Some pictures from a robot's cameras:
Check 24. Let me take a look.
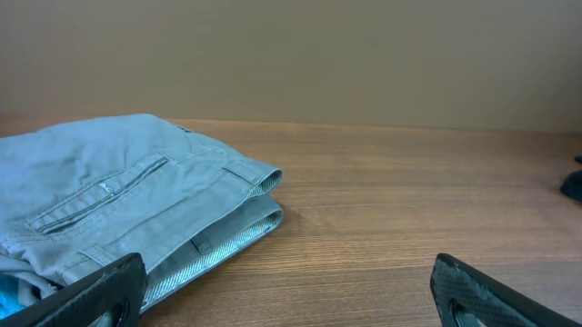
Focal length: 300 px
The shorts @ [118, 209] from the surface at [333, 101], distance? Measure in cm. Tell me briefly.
I'd say 46.3 cm.
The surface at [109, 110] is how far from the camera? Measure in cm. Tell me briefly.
Close to 57.8 cm.
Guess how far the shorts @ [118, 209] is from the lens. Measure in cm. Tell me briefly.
27.0 cm from the camera.
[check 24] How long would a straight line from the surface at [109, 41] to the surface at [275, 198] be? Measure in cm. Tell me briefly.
Just about 40.4 cm.
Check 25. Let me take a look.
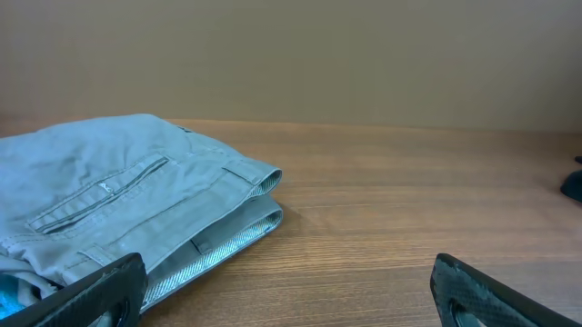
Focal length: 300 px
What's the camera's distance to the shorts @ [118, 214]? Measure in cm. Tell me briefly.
Depth: 26.6 cm.
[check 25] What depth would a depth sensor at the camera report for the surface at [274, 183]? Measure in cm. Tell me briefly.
Roughly 34.0 cm from the viewpoint.
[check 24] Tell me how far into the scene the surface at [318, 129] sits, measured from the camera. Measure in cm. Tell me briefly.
About 61.7 cm from the camera.
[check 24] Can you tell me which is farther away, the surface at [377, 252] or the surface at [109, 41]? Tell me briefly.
It would be the surface at [109, 41].
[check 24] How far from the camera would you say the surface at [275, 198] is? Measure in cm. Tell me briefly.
Around 41.2 cm.
